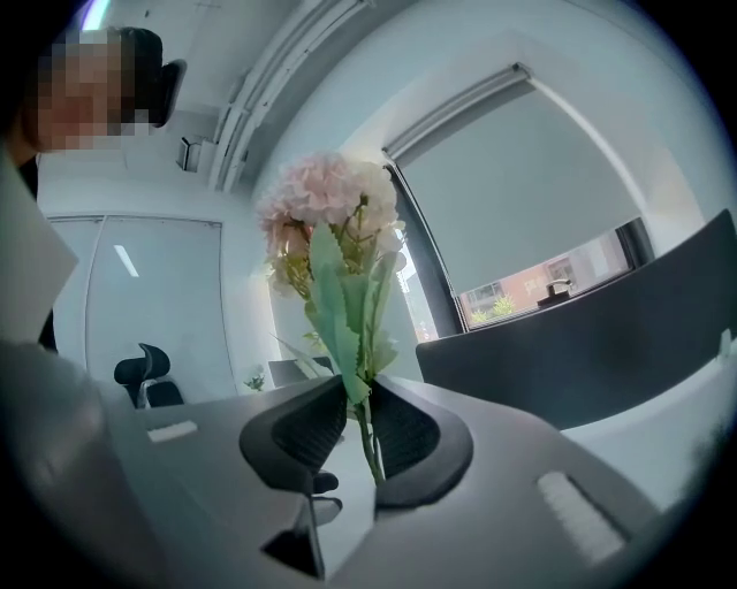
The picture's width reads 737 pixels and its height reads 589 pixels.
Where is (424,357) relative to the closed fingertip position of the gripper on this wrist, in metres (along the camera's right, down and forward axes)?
(0.129, 0.084, 0.228)

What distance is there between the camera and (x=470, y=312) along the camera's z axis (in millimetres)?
553

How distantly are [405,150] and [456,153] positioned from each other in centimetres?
21.4

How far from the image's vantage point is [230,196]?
1.446m

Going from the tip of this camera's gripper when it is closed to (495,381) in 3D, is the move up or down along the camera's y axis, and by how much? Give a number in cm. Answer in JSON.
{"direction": "down", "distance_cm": 10.6}

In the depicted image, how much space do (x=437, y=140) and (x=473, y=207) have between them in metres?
0.319

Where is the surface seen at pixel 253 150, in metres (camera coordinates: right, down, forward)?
(-1.198, -1.521, 1.369)

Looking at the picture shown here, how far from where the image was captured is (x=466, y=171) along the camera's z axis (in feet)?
1.503

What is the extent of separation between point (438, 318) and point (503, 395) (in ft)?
1.248

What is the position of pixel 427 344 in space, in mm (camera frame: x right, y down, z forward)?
(126, 108, 329)

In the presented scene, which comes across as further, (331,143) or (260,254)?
(260,254)

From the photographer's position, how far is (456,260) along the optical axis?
509mm

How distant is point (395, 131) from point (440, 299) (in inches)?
27.29

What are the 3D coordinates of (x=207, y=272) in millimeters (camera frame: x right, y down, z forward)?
(-1332, -160, 1170)

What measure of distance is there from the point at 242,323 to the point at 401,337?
4.269 feet

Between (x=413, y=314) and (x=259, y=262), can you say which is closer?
(x=413, y=314)

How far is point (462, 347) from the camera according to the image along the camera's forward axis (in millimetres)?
283

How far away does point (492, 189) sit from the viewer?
41.6 centimetres

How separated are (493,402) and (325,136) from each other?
1.096 meters

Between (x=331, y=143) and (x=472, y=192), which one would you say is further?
(x=331, y=143)

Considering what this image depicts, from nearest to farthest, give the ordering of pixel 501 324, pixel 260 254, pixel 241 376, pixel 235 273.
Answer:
pixel 501 324
pixel 241 376
pixel 260 254
pixel 235 273

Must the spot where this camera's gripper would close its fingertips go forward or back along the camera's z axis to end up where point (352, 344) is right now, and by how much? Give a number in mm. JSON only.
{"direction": "back", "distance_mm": 22}

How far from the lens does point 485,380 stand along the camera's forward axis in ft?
0.833

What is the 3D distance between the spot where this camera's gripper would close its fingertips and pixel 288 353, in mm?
1357

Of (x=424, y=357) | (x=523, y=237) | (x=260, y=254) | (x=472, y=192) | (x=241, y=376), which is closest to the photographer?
(x=424, y=357)

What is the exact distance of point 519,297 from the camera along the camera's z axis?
1.444 ft

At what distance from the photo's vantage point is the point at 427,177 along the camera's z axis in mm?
550
